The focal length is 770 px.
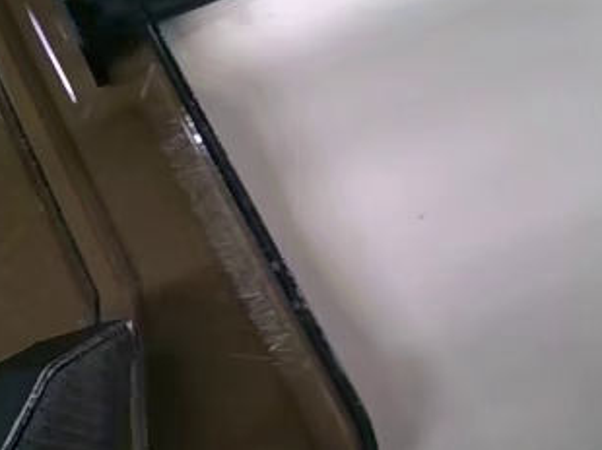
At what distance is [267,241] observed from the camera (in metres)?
0.106

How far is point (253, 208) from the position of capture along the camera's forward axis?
0.352 feet

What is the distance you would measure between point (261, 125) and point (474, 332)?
45 mm

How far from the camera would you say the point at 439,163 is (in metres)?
0.119

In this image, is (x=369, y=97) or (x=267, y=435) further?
(x=369, y=97)

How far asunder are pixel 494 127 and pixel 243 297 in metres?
0.048

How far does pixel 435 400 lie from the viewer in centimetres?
10.3

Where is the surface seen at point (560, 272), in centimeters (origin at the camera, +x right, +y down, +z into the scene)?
(3.8, 0.7, 11.1)

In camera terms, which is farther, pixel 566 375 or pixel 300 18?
pixel 300 18

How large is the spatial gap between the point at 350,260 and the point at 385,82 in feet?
0.103

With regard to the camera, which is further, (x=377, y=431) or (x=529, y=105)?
(x=529, y=105)

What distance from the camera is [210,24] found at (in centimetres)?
12.6

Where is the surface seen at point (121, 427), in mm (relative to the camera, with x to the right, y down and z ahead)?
(-22, 25, 92)

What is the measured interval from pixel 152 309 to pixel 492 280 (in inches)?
1.92

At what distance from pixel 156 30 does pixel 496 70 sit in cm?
5.4

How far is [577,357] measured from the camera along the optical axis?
10.5cm

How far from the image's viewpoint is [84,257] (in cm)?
10.7

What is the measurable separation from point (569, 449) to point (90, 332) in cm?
6.4

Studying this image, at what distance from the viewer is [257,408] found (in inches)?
3.93

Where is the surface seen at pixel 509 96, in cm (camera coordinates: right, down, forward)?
(3.3, -2.0, 12.4)

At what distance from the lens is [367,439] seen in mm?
99
